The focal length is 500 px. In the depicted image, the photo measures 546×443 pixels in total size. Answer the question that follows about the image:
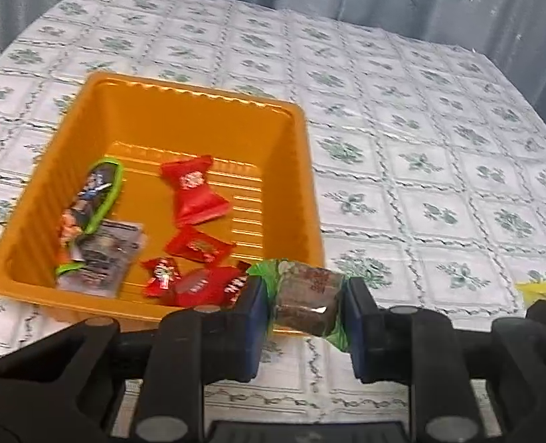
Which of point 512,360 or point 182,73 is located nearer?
point 512,360

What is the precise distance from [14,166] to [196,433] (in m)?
0.440

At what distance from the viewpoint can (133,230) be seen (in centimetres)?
37.7

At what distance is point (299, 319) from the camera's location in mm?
137

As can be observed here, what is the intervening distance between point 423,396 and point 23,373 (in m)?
0.070

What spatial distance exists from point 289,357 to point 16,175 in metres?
0.295

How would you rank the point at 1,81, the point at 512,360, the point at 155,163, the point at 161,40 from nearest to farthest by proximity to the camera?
1. the point at 512,360
2. the point at 155,163
3. the point at 1,81
4. the point at 161,40

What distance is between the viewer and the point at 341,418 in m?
0.319

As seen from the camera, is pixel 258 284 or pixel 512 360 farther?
pixel 258 284

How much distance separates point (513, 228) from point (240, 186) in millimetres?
311

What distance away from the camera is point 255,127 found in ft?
1.594

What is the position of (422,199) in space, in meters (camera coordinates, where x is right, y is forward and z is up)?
(0.162, 0.523, 0.023)

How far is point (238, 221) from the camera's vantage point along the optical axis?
442 mm

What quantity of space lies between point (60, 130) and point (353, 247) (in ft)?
0.910

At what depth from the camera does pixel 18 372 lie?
0.081 meters

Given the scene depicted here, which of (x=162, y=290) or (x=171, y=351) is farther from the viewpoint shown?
(x=162, y=290)

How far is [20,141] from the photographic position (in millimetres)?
456

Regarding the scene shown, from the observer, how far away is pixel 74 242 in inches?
13.28

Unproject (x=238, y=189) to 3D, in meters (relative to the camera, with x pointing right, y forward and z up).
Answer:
(-0.033, 0.474, 0.031)

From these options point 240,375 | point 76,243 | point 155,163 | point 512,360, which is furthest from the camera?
point 155,163

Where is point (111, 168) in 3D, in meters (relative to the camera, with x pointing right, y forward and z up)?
(-0.134, 0.393, 0.041)

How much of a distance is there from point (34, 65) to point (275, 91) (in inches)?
12.38

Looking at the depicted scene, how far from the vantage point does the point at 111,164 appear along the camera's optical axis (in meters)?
0.396
